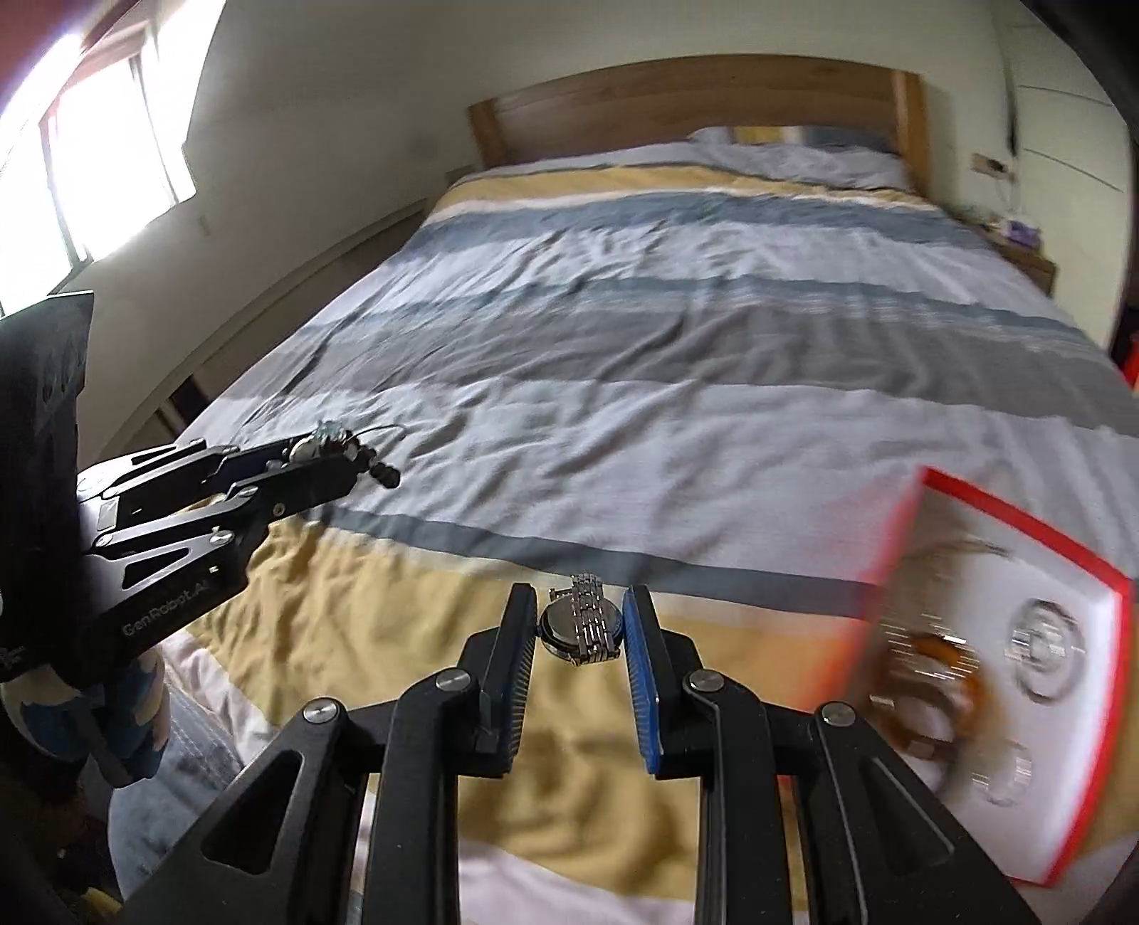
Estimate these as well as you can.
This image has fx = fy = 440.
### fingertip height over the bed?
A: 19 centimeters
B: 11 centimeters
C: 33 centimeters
B

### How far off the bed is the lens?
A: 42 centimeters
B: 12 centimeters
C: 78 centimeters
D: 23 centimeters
D

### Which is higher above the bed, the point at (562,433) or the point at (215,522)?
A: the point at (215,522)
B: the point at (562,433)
A

